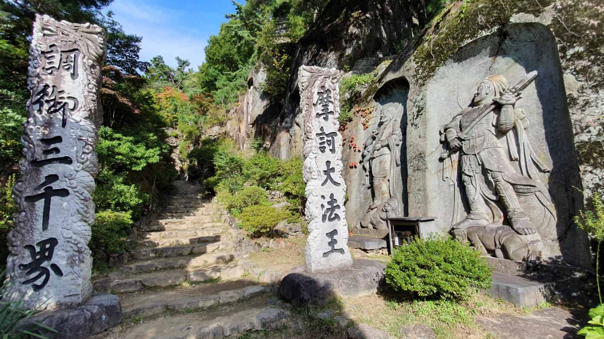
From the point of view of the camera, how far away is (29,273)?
10.5 feet

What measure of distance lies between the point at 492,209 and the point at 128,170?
9.15 meters

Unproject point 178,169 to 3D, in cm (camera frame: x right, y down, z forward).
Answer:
(-817, -1, 1745)

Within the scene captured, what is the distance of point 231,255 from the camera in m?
6.47

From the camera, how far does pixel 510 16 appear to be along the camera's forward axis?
5.30 metres

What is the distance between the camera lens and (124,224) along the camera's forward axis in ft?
19.6

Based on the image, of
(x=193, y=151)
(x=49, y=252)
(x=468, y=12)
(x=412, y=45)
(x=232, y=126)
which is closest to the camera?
(x=49, y=252)

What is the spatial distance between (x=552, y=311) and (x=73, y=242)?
6.24m

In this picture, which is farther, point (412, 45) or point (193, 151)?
point (193, 151)

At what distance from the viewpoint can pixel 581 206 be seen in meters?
4.19

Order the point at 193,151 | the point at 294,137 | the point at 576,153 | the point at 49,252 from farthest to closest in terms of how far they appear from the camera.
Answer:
the point at 193,151, the point at 294,137, the point at 576,153, the point at 49,252

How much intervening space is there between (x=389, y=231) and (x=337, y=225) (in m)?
1.90

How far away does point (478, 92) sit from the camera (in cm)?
560

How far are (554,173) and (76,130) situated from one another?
7534 mm

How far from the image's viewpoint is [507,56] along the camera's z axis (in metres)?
5.56

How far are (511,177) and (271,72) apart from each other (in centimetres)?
1135

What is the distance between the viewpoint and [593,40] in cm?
413

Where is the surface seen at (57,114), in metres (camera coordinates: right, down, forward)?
(-3.39, -0.76, 3.61)

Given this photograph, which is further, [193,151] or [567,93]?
[193,151]

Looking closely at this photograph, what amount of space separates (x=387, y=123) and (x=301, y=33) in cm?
906

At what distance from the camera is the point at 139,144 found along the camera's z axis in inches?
293

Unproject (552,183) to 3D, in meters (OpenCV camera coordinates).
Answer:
(4.26, 0.24, 4.70)

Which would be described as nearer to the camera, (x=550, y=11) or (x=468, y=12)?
(x=550, y=11)
